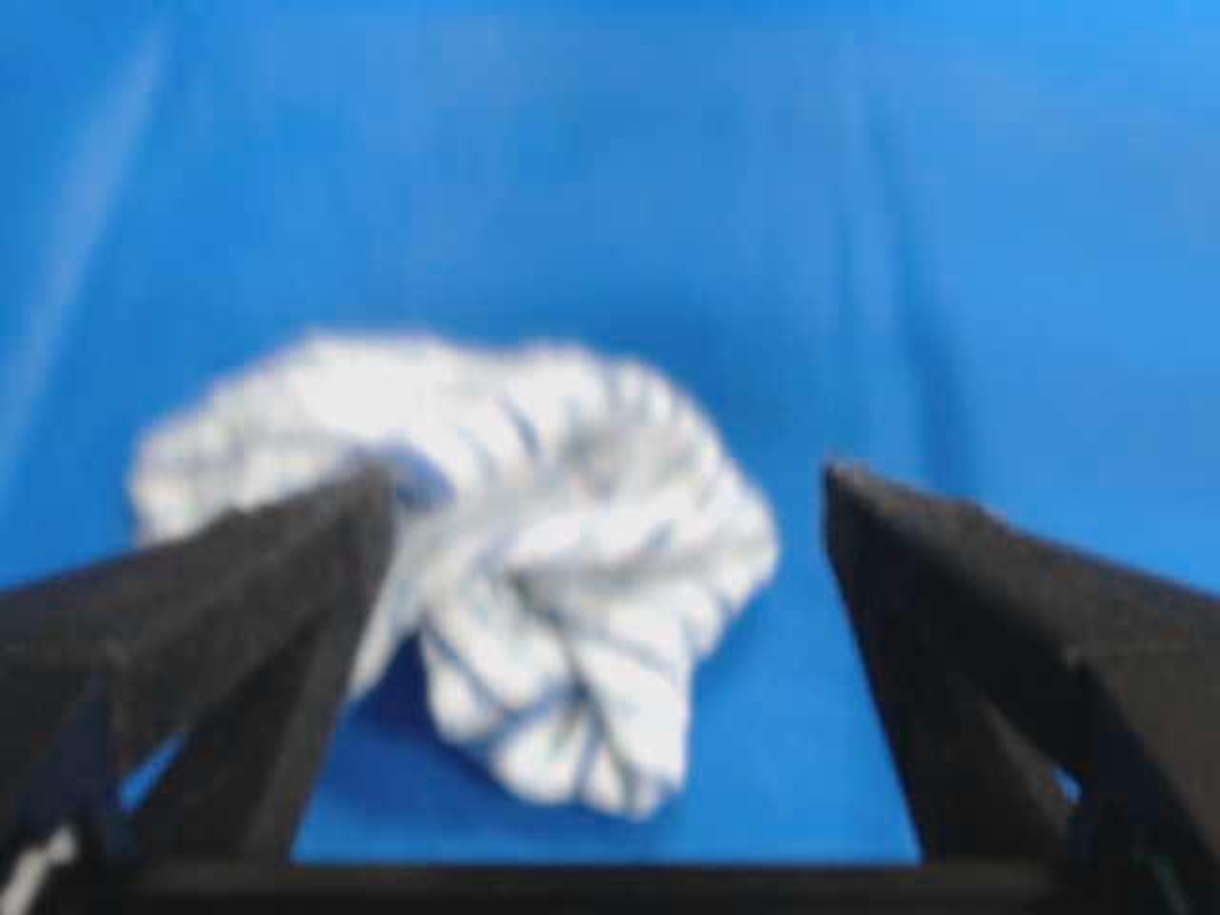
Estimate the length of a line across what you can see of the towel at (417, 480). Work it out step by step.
Physical size ~ 14.2 cm
Edges: (240, 372), (706, 656)
Apparent size = sqrt((706 - 240)**2 + (656 - 372)**2) = 546 px
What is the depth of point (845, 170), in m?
0.45
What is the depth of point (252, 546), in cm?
12.4
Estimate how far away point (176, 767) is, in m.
0.13
